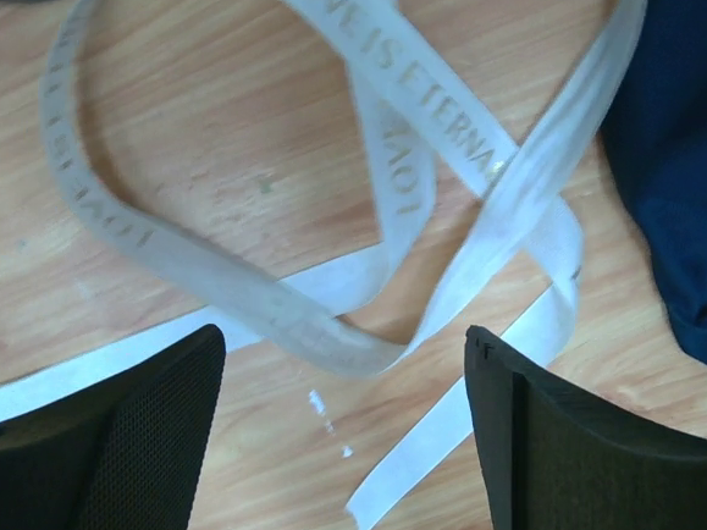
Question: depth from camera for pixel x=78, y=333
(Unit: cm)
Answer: 23.1 cm.

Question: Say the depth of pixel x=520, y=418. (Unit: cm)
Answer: 9.9 cm.

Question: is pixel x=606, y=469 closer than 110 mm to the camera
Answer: Yes.

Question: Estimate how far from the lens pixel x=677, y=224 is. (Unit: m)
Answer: 0.189 m.

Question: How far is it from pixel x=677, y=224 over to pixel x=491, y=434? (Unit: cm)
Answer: 12.4 cm.

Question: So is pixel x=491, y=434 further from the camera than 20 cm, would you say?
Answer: No.

